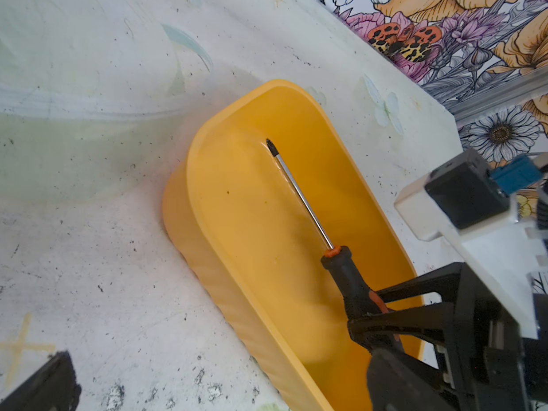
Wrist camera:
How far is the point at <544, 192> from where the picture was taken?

Looks like 17.4 cm.

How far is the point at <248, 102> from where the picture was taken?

Looks like 20.5 cm.

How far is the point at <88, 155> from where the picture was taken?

Looks like 18.0 cm.

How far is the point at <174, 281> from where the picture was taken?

Looks like 20.2 cm.

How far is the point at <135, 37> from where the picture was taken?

Looks like 22.6 cm.

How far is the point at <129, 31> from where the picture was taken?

Looks like 22.4 cm.

